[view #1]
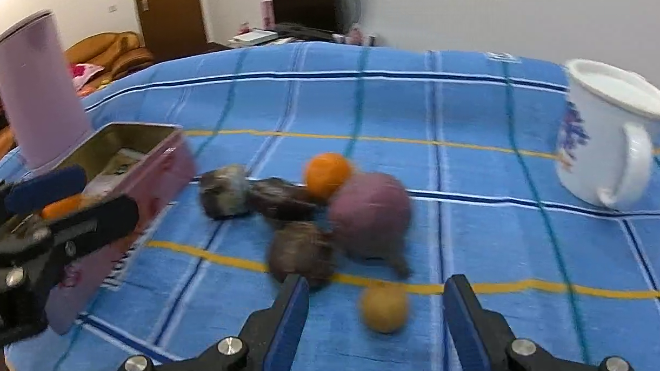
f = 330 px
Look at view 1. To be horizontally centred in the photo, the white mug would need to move left.
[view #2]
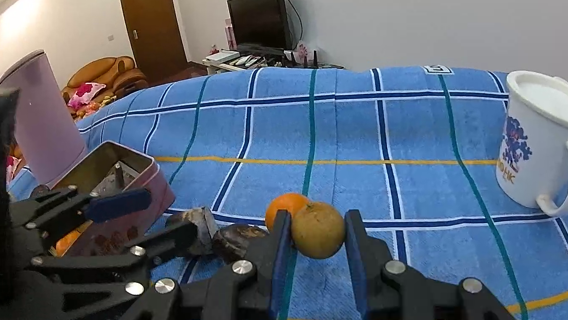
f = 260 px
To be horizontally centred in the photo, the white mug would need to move left.
